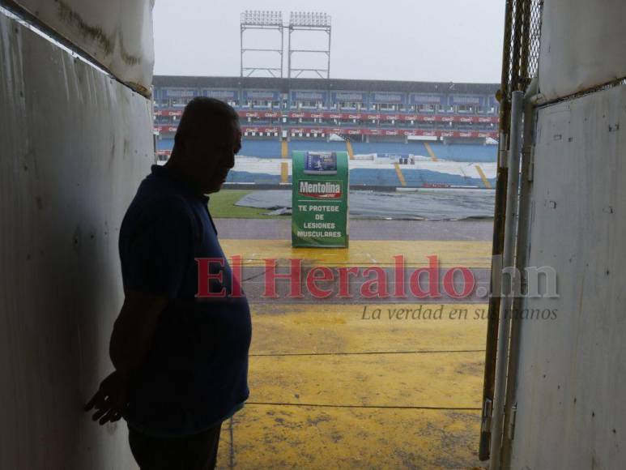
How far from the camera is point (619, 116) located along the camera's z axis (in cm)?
172

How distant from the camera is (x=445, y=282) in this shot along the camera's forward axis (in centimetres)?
805

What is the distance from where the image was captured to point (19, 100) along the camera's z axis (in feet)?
4.14

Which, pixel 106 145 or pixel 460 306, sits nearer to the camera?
pixel 106 145

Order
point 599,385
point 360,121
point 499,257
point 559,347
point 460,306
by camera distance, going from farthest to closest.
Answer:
point 360,121 → point 460,306 → point 499,257 → point 559,347 → point 599,385

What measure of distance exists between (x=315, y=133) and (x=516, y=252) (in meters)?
36.9

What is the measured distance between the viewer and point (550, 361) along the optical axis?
7.36 ft

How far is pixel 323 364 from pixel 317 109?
37.2m

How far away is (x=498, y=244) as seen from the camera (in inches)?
118

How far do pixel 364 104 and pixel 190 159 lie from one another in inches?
1578

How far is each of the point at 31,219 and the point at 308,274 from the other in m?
6.78

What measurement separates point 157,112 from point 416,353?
37283 millimetres

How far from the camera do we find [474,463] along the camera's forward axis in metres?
3.15

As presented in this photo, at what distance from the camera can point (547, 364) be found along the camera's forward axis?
2.27 metres

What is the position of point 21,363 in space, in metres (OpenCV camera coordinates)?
(-0.67, 0.30, 1.27)

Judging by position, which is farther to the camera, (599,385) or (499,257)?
(499,257)

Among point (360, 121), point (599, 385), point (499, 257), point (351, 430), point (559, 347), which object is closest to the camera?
point (599, 385)

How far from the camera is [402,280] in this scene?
25.9 ft

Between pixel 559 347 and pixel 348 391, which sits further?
pixel 348 391

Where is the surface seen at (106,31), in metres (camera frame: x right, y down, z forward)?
(-0.74, -0.73, 1.97)

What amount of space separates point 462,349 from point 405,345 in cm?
52

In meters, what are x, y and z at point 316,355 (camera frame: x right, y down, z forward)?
(0.03, 1.05, 4.80)

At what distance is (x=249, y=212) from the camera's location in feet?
54.0
